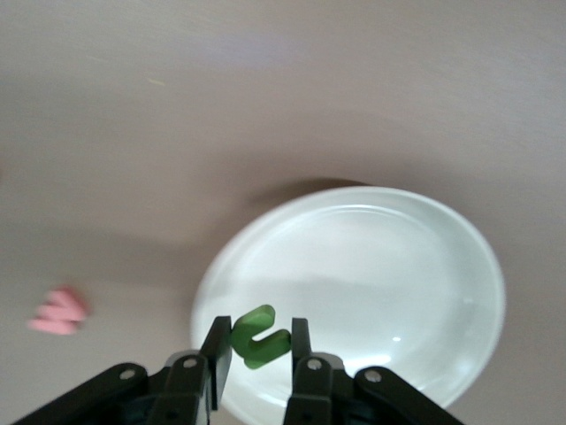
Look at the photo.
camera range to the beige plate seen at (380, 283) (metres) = 0.235
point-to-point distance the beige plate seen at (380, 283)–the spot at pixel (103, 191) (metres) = 0.189
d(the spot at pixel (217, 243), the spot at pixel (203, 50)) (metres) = 0.114
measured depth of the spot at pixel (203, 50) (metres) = 0.185
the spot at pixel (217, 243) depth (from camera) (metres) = 0.222
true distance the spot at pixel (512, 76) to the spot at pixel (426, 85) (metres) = 0.051
